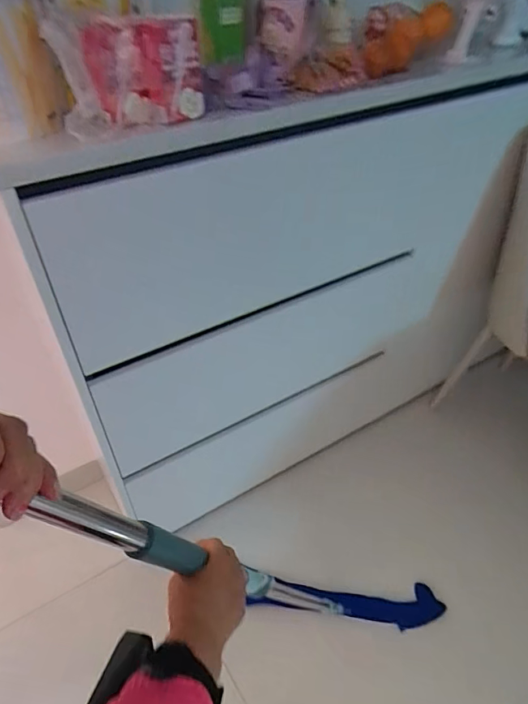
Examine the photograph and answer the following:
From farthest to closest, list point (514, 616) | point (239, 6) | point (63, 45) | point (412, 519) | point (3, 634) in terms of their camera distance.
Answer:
point (412, 519) → point (514, 616) → point (3, 634) → point (239, 6) → point (63, 45)

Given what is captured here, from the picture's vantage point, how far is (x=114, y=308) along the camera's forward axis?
89.7cm

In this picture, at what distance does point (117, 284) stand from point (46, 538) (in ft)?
2.322

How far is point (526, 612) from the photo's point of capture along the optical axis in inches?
41.58

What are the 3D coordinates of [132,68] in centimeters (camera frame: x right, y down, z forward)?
(-17.1, -36.1, 59.8)

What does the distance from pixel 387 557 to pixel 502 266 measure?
917 mm

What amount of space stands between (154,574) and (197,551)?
0.753m

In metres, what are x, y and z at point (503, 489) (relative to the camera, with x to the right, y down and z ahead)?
(0.661, 0.386, 1.251)

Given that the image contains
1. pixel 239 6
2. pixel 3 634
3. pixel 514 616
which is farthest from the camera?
pixel 514 616

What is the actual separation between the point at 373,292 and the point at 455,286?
595mm

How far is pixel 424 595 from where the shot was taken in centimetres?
101.9

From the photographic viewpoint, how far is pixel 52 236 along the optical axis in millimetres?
796

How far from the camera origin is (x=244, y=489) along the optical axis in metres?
1.174

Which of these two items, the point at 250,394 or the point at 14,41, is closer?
the point at 14,41

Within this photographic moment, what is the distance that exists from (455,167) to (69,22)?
3.173 feet

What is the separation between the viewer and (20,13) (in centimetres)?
54.5

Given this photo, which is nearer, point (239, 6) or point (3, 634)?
point (239, 6)

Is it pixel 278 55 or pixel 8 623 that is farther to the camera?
pixel 8 623

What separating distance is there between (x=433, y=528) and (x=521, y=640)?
314 mm

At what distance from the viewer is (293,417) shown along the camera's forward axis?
45.74 inches

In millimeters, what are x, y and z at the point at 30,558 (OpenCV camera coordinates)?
(-596, 528, 1044)

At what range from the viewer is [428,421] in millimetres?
1432

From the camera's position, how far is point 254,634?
109.3 centimetres
